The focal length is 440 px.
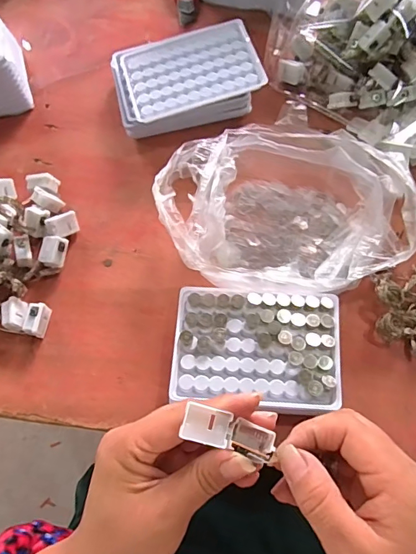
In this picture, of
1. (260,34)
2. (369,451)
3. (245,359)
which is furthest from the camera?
(260,34)

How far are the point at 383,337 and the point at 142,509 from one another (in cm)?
23.8

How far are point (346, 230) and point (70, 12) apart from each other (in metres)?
0.43

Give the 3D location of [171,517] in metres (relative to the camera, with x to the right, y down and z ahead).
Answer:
(-0.019, 0.128, 0.226)

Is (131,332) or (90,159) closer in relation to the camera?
(131,332)

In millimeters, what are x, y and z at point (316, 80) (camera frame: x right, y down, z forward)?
(111, -200, 466)

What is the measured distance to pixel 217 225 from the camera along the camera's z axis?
1.206ft

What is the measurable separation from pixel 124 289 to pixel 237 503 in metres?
0.23

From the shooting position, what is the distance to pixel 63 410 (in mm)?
359

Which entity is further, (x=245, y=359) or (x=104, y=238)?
(x=104, y=238)

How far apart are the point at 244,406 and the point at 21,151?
1.230 ft

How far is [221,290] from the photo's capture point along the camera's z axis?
36.4cm

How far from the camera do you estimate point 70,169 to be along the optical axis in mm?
464

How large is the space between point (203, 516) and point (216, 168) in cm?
32.6

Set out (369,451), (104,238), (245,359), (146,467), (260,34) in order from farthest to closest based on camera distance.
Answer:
(260,34)
(104,238)
(245,359)
(146,467)
(369,451)

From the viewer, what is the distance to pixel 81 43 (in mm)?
540

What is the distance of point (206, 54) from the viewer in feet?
1.52

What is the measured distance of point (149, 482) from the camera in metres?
0.23

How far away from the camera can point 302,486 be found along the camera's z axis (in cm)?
21.6

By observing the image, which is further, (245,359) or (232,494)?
(232,494)

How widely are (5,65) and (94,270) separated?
0.23m

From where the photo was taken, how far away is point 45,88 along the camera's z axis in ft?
1.68

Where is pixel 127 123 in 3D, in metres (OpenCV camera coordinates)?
(-0.079, -0.151, 0.453)
